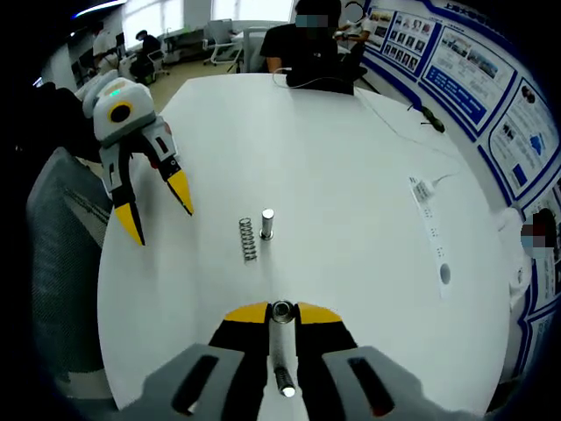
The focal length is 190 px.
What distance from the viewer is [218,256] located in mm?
212

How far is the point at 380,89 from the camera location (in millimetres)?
2279

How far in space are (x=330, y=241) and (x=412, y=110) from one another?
811mm

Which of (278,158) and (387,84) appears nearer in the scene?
(278,158)

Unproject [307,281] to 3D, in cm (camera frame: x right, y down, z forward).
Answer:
(2.8, 7.9, 21.2)

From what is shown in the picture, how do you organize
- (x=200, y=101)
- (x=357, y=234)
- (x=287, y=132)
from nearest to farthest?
(x=357, y=234), (x=287, y=132), (x=200, y=101)

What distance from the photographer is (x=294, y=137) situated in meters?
0.331

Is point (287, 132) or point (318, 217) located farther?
point (287, 132)

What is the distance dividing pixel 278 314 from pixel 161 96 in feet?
9.066

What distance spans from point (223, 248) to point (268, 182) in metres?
0.117

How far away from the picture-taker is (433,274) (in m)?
0.233

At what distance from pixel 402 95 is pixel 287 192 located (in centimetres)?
292.8

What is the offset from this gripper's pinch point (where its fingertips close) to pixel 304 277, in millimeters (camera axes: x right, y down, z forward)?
(21, 12, 89)

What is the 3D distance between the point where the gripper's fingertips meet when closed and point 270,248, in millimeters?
105

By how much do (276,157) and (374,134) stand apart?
0.274 meters

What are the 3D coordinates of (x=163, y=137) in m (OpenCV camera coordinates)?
(-0.137, -0.091, 0.164)

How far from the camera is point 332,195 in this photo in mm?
277

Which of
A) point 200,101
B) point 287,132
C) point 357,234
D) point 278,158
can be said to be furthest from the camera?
point 200,101

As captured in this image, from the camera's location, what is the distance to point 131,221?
0.459ft

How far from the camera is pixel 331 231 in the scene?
0.814ft

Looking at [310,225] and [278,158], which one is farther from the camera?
[278,158]

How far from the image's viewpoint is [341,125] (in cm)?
37.7

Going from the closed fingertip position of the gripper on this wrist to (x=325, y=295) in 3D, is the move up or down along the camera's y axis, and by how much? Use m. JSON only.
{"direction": "down", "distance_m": 0.033}

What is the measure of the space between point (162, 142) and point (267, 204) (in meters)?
0.161

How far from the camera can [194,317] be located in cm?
17.3

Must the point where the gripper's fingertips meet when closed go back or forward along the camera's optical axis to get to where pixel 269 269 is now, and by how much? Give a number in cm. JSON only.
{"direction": "forward", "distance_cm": 8.8}

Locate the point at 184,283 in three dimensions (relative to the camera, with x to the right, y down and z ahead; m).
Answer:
(-0.119, 0.081, 0.189)
